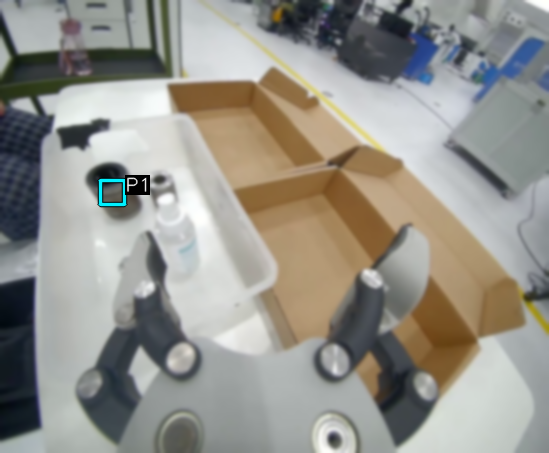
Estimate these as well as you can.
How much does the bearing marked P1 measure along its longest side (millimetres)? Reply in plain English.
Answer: Roughly 84 millimetres.
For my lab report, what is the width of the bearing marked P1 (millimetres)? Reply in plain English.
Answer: My estimate is 51 millimetres.
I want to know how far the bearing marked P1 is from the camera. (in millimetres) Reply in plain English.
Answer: About 264 millimetres from the camera.
